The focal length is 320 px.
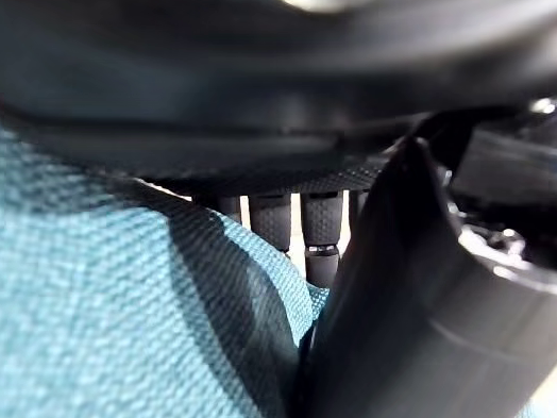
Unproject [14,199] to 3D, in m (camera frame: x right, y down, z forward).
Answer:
(-0.045, -0.002, 0.057)

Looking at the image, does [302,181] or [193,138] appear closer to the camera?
[193,138]

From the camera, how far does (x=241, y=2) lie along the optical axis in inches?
1.81

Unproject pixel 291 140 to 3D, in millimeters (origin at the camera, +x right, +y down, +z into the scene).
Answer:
(3, -14, 68)

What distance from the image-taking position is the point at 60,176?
0.065 m

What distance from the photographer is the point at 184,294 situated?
0.074 m

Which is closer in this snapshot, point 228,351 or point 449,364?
point 449,364

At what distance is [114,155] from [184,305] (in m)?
0.036

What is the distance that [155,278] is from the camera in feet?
0.232

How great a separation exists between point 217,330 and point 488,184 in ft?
0.223

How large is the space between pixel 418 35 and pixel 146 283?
0.220ft

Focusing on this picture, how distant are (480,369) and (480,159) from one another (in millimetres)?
39

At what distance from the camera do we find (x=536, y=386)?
5.9 centimetres

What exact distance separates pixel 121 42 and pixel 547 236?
80 mm

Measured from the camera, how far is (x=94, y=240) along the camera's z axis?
64mm

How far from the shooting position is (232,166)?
78mm

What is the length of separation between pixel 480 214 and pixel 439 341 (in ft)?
0.090

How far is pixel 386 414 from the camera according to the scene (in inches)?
2.62

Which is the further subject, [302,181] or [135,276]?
[302,181]

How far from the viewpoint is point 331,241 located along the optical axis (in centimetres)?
13.6

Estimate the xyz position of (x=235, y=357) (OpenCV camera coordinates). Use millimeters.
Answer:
(-11, 37, 78)
